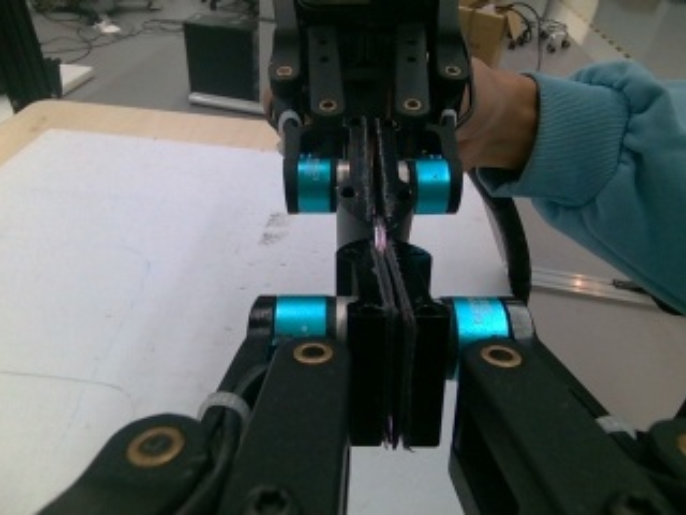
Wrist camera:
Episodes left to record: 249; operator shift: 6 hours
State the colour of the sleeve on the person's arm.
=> The sleeve is light blue.
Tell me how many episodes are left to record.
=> There are 249 episodes left to record.
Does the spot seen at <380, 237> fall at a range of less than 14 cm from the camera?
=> Yes.
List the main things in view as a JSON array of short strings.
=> ["black gripper in the foreground", "second black gripper-like device", "person's hand", "sleeved arm", "table with a white surface", "black box on the floor", "cardboard box", "cables"]
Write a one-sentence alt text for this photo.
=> A black robotic gripper meets a similar device held by a person over a white-topped table.
